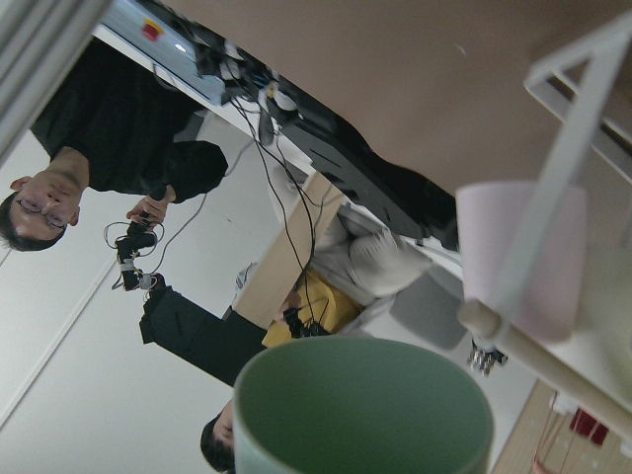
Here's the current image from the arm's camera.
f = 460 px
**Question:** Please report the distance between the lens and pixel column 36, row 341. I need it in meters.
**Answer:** approx. 2.19 metres

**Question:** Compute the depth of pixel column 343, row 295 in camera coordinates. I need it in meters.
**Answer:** approx. 1.66 metres

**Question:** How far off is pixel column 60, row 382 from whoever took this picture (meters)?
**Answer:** approx. 2.19 metres

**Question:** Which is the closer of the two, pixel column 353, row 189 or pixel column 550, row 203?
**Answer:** pixel column 550, row 203

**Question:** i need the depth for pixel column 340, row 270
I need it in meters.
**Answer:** approx. 1.62 metres

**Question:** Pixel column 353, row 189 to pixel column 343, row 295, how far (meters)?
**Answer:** approx. 1.04 metres

